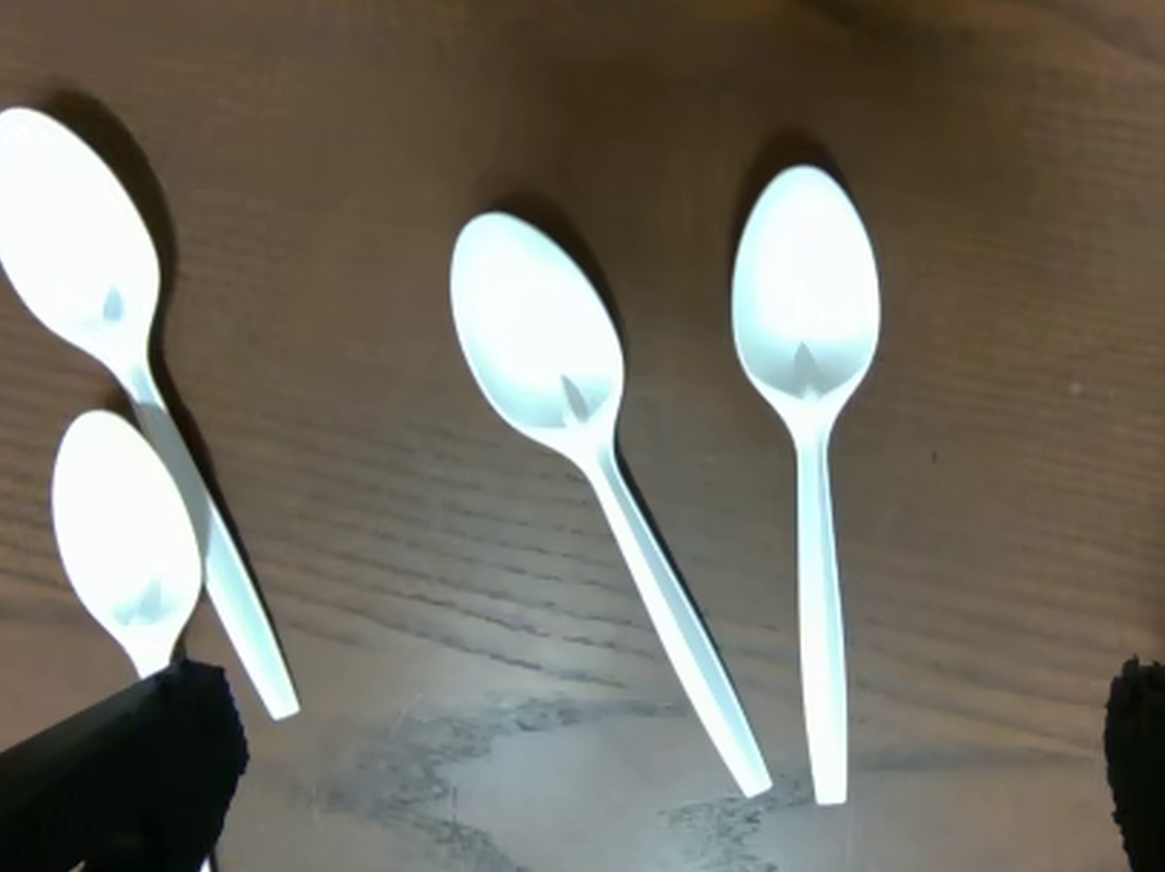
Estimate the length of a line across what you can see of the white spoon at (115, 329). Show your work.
Actual size: about 16.2 cm
Edge pixels: (6, 111), (292, 683)
Apparent size = sqrt((292 - 6)^2 + (683 - 111)^2) = 640 px
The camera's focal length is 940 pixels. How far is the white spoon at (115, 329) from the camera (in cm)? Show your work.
Distance = focal length * actual size / apparent size = 940 * 16.2 / 640 = 23.8 cm
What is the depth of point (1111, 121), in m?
0.245
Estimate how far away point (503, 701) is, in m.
0.250
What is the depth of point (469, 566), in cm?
24.8
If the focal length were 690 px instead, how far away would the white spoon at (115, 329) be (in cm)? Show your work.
Distance = focal length * actual size / apparent size = 690 * 16.2 / 640 = 17.5 cm
